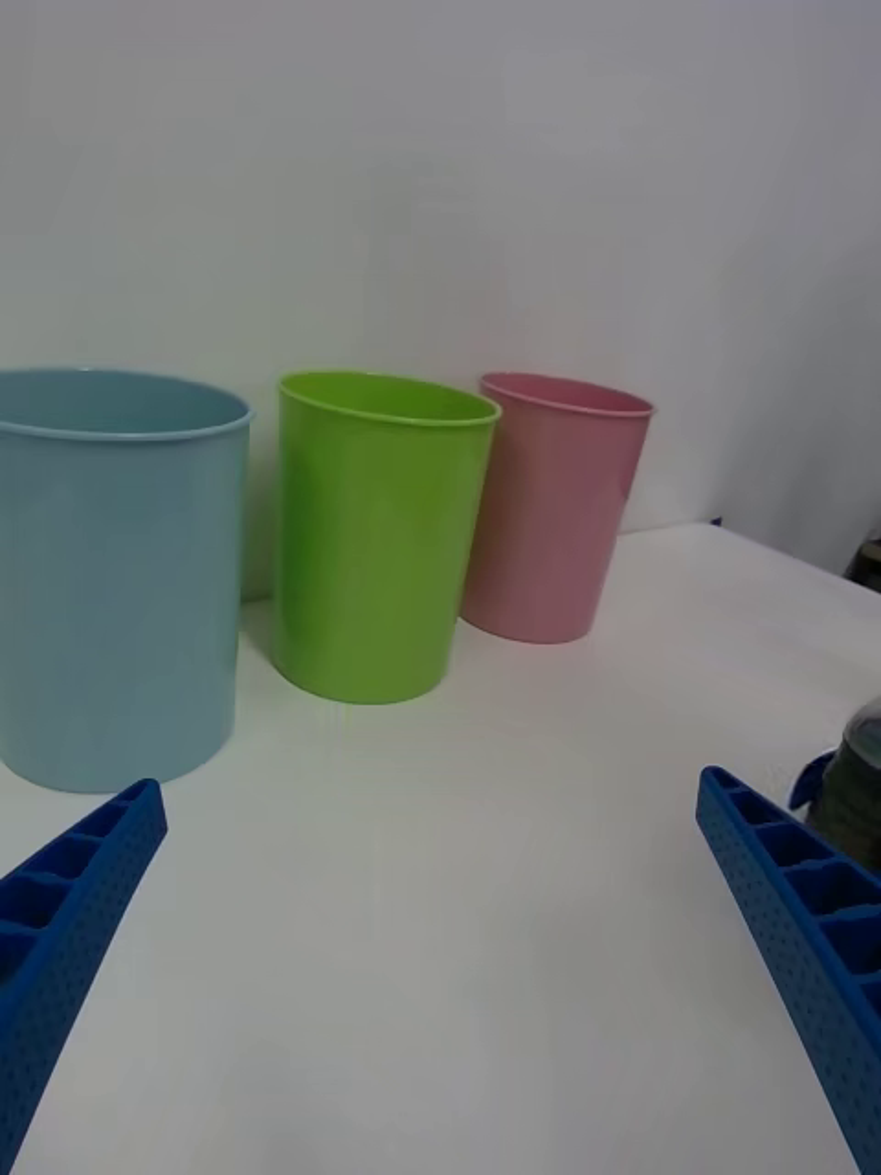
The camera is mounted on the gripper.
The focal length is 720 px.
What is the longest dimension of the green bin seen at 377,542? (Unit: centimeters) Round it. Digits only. 26
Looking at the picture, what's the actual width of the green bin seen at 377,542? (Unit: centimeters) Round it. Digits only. 14
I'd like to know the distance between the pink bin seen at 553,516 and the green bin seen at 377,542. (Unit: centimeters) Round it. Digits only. 18
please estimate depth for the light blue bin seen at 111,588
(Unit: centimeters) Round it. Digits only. 36
